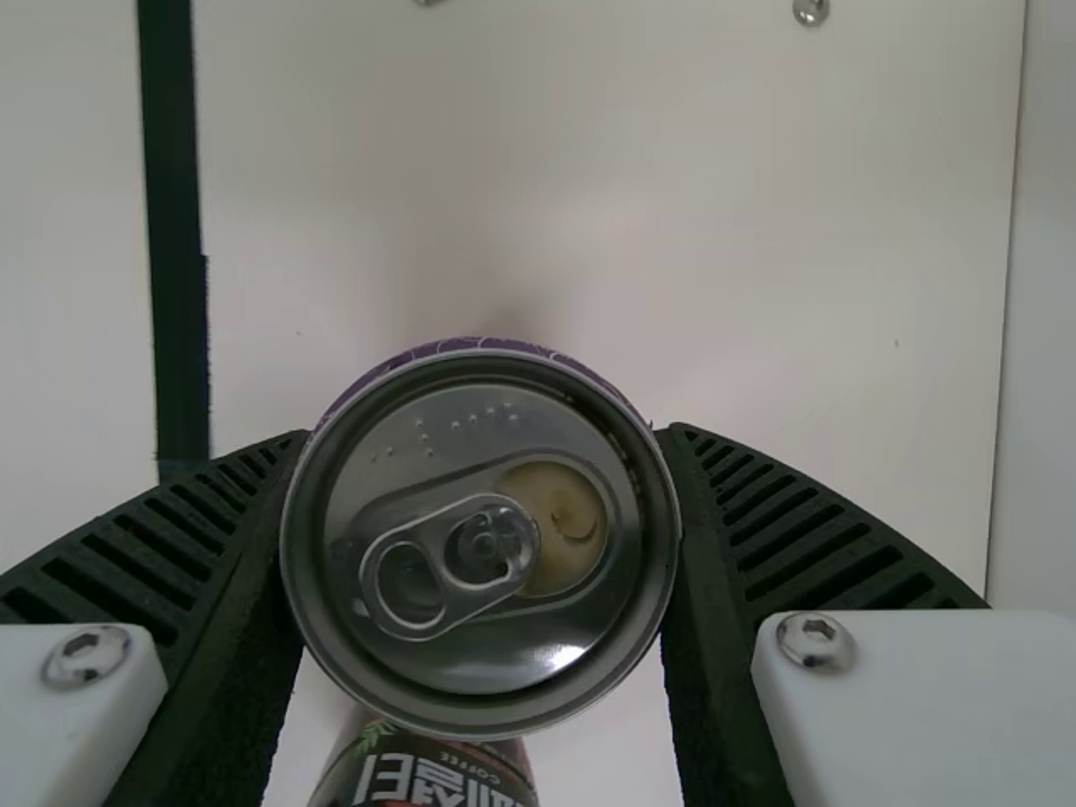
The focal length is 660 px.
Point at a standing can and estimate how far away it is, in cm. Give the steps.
Position in the image: (469, 663)
Endpoints: (405, 727), (554, 354)
Apparent size = √((554 − 405)² + (727 − 354)²) = 402 px
True size ≈ 5.5 cm
Depth = focal length × true size ÷ apparent size = 660 × 5.5 ÷ 402 = 9.0 cm
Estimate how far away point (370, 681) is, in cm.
8.9
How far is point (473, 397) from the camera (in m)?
0.093
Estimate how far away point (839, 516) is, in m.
0.087
